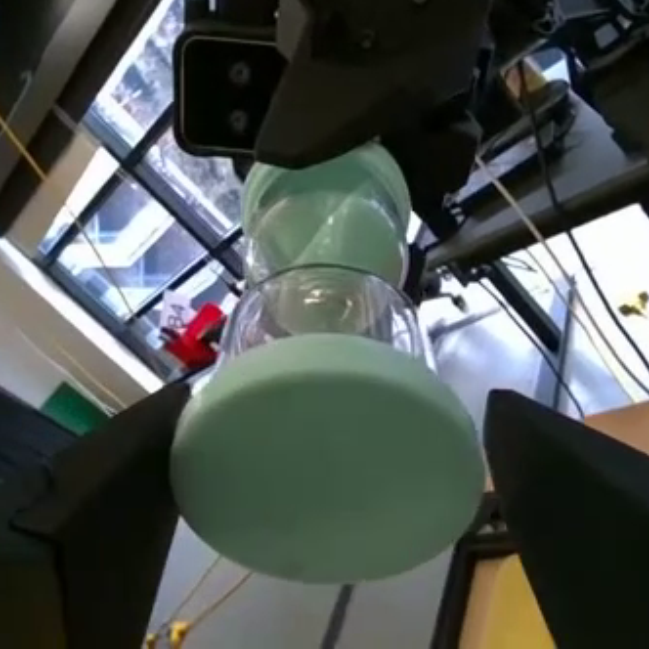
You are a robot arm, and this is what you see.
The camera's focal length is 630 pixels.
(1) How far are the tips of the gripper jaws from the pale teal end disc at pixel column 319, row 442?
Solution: roughly 2.4 centimetres
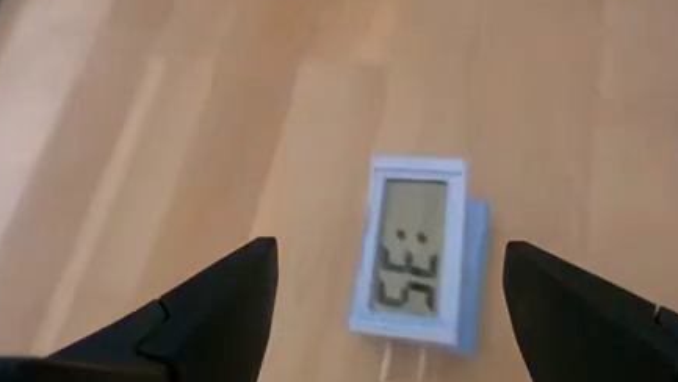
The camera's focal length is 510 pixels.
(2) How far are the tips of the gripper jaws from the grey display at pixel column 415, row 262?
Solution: roughly 6.2 centimetres
